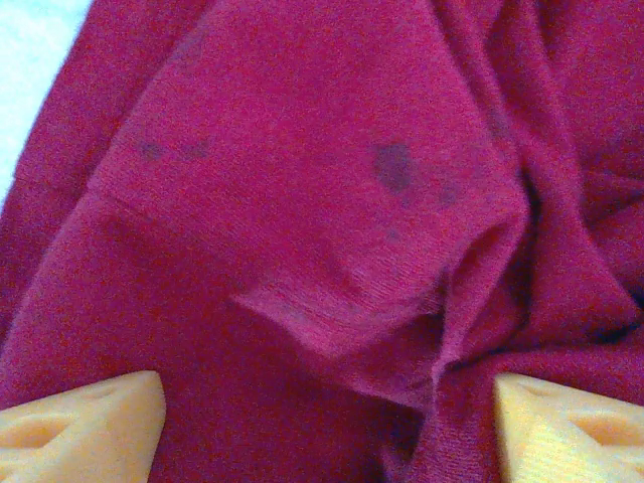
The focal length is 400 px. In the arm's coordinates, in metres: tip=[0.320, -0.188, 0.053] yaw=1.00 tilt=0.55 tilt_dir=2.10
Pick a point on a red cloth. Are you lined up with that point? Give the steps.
Red cloth: pixel (342, 322)
Spot straight below the gripper: (312, 383)
Gap right in the image ~ 0.004 m
Gap up in the image ~ 0.017 m
Image right, in the arm's axes = (cos(yaw), sin(yaw)) = (cos(1.00), sin(1.00)) = (0.540, 0.841)
Image up, in the arm's axes = (-sin(yaw), cos(yaw)) = (-0.841, 0.540)
Move = gap right * image right + gap up * image up = 0.004 * (0.540, 0.841) + 0.017 * (-0.841, 0.540) = (-0.012, 0.013) m
Goal = tip + move = (0.320, -0.188) + (-0.012, 0.013) = (0.308, -0.175) m
Length of the move = sqrt((-0.012)**2 + 0.013**2) = 0.018 m
Lined up (within 0.02 m)? 0.018 < 0.02, so yes
